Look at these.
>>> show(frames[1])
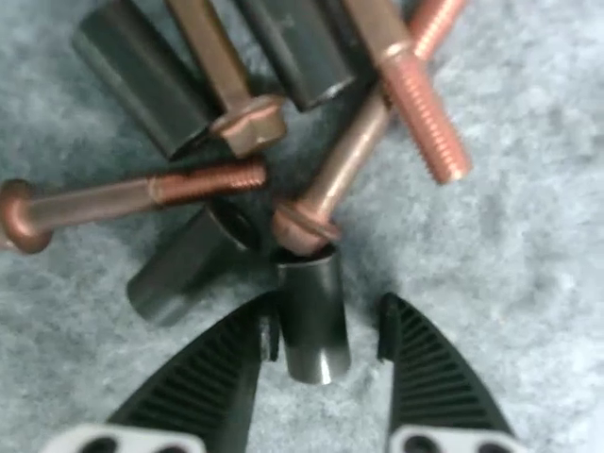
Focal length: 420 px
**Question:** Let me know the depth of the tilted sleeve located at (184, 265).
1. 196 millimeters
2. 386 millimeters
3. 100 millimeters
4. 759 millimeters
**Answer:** 3

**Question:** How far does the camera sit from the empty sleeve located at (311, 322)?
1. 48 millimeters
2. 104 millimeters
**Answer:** 2

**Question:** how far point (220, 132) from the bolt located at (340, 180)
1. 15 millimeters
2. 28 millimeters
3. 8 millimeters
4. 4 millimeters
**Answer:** 2

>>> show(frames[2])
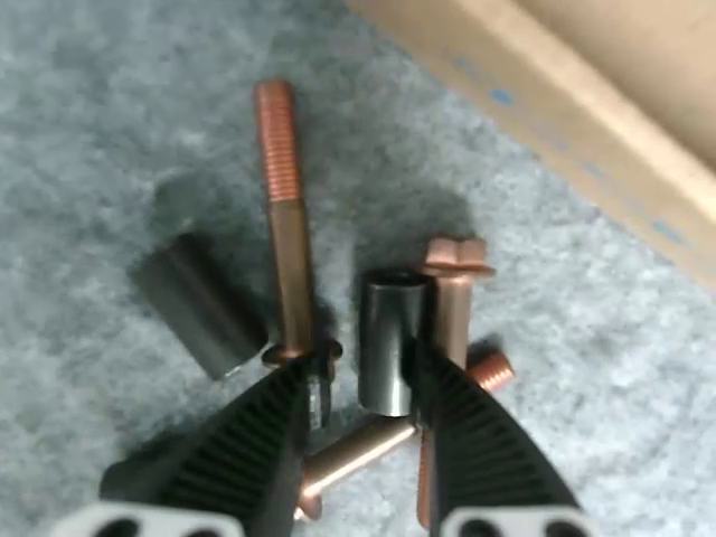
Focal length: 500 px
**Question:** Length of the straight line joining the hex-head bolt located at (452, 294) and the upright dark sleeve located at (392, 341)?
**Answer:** 19 millimeters.

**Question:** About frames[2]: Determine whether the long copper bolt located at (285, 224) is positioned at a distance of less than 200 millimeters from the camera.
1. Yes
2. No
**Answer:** 1

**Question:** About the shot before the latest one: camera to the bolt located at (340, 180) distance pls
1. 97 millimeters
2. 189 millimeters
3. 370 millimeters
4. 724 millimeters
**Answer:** 1

